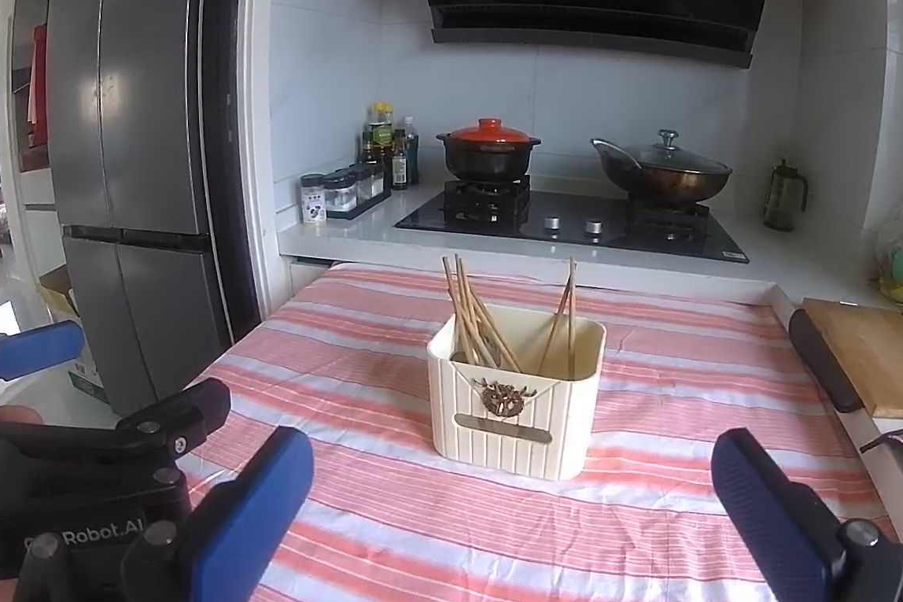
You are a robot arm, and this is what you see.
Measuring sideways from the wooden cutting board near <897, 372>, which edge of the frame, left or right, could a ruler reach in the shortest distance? Right.
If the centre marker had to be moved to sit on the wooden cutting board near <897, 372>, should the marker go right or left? Right.
